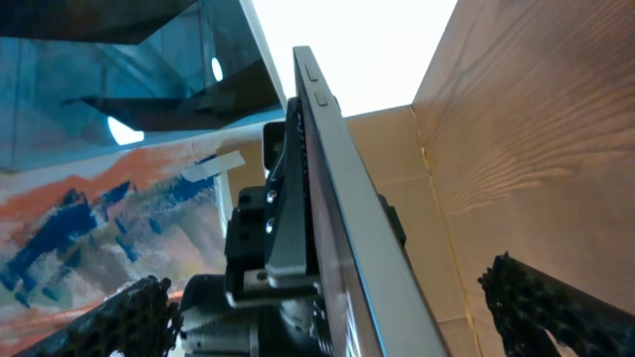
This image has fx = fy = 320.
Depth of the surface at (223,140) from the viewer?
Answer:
84.7 centimetres, roughly.
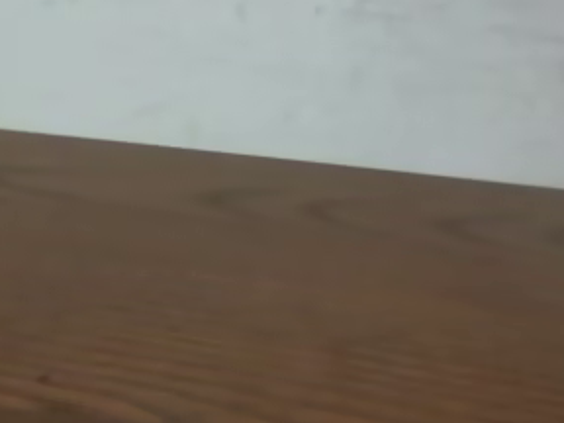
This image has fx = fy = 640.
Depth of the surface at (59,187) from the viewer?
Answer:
52.0 centimetres, roughly.
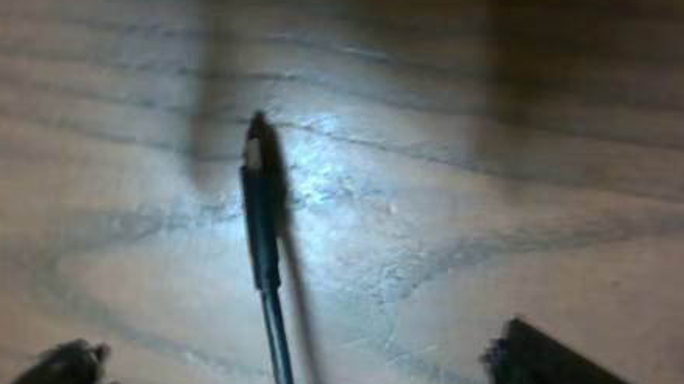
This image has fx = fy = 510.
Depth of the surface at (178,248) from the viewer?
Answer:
13.5 centimetres, roughly.
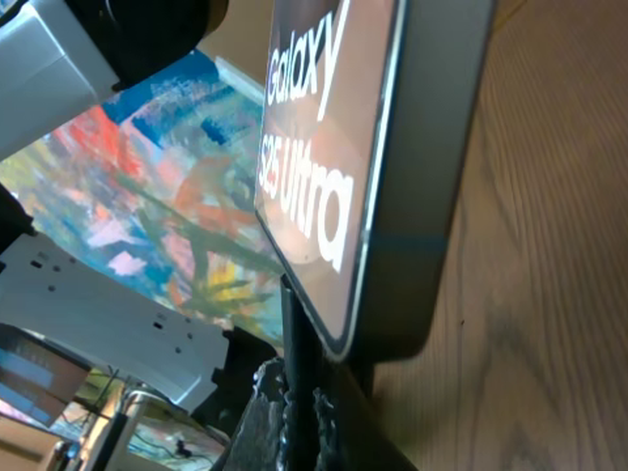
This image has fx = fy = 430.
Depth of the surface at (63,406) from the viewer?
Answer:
188.4 centimetres, roughly.
